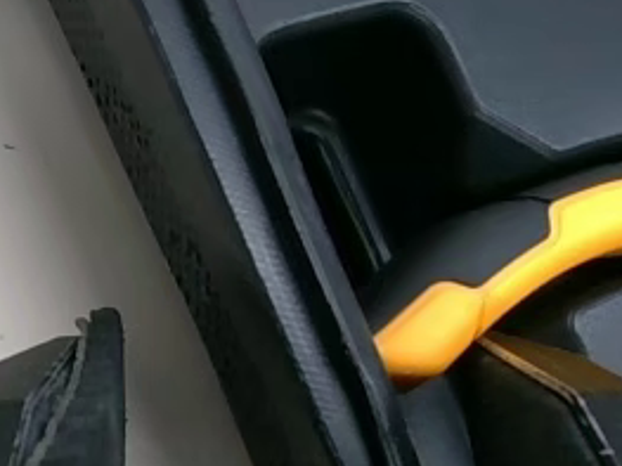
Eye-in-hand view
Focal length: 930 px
How far back from the lens is the case wall located at (190, 159), in cm? Roughly is fine. Digits only. 8
distance from camera to the surface at (601, 185), in cm? Roughly is fine. Digits only. 11
distance from the surface at (348, 410) to the surface at (367, 268), in cm? Roughly is fine. Digits only. 3
Roughly how far is the case wall located at (190, 159) from the surface at (31, 204) in the actual scene, in cm? Roughly is fine. Digits only. 3
Let me know the depth of the surface at (31, 204). (in cm) Roughly is fine. Digits only. 11
Need to know the nearer one: the surface at (348, 410) or the surface at (69, 74). surface at (348, 410)
